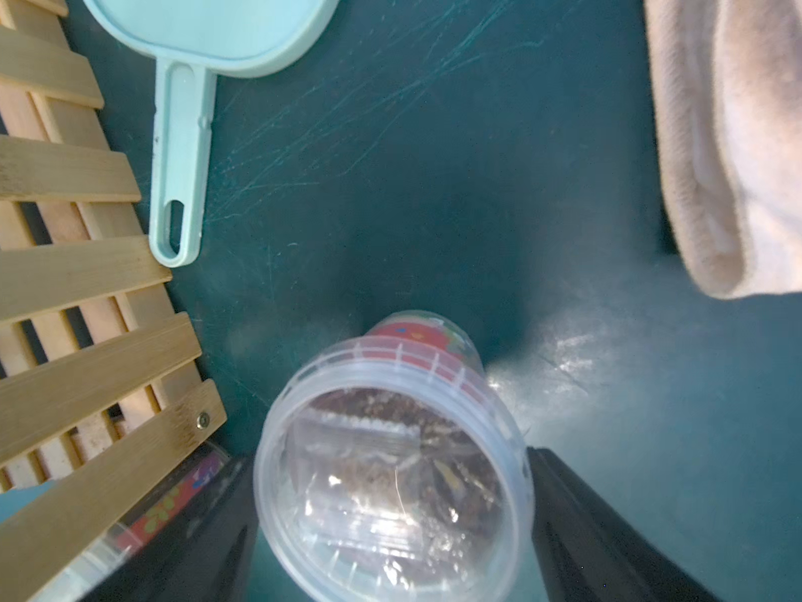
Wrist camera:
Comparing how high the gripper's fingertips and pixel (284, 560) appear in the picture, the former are higher.
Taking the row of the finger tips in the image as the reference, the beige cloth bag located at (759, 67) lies above it.
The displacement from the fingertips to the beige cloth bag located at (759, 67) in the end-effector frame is 0.103 m right, 0.096 m up and 0.047 m forward.
